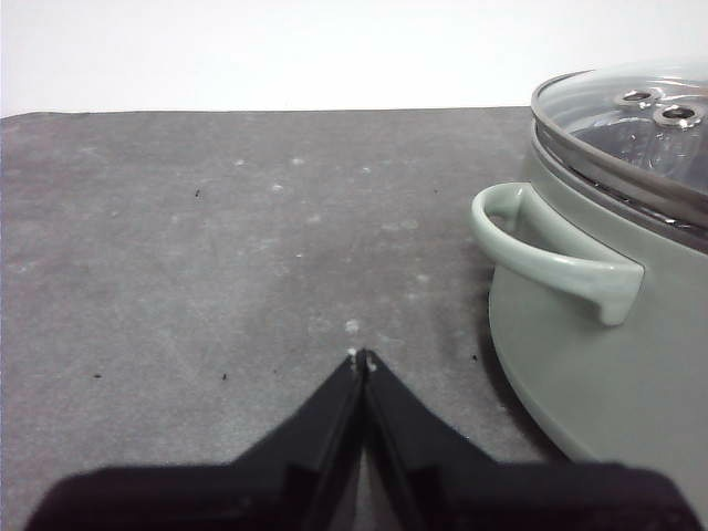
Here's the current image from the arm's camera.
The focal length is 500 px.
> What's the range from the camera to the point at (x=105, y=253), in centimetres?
40 cm.
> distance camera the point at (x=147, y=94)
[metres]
0.72 m.
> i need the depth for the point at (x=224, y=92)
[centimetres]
73 cm.
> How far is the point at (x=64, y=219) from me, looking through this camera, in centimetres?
45 cm.
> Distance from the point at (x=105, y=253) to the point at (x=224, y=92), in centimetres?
41 cm.
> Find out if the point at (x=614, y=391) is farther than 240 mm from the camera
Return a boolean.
False
